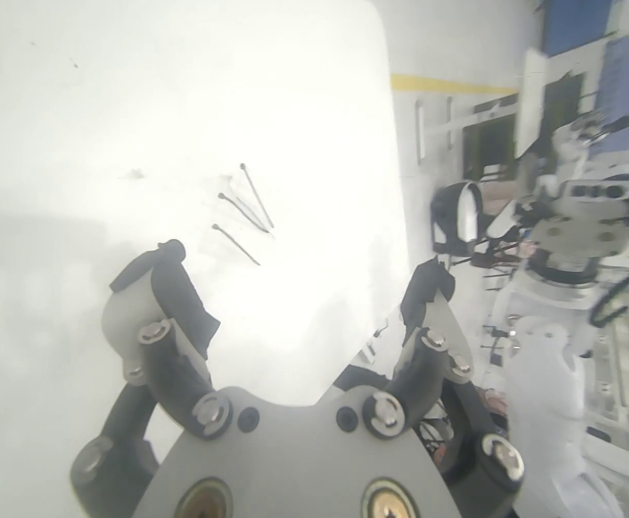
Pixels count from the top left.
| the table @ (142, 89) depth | 7.6 inches |
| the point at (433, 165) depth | 86.3 inches |
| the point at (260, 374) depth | 12.4 inches |
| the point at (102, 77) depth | 6.9 inches |
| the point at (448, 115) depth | 90.6 inches |
